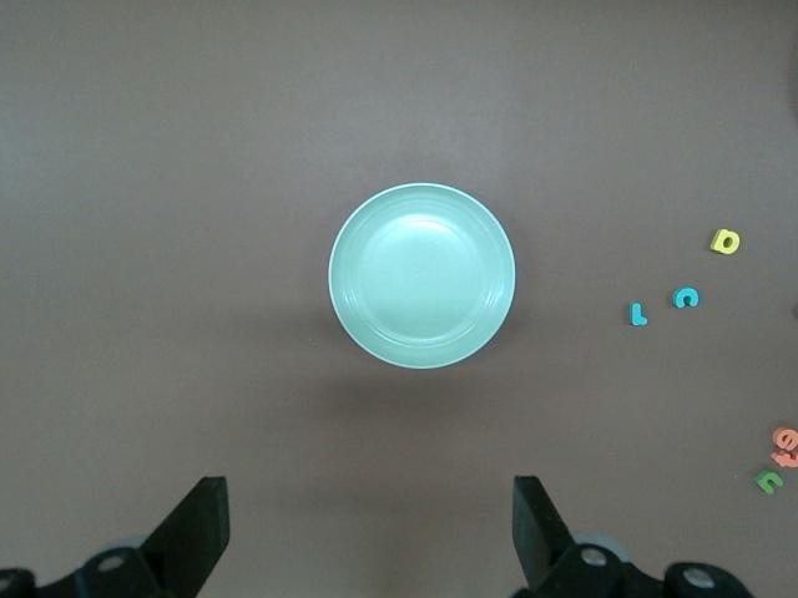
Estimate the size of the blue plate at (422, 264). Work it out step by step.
Real span ≈ 19.7 cm
Opposite edges: (422, 183), (422, 368)
Span in the image = 368 - 183 = 185 px
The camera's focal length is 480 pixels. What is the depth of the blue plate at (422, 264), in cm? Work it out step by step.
Depth = focal length × real span / span in the image = 480 × 19.7 / 185 = 51.1 cm
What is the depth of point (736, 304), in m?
0.538
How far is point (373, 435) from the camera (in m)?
0.567
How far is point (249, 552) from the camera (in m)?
0.594
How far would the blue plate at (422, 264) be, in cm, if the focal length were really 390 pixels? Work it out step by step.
Depth = focal length × real span / span in the image = 390 × 19.7 / 185 = 41.5 cm
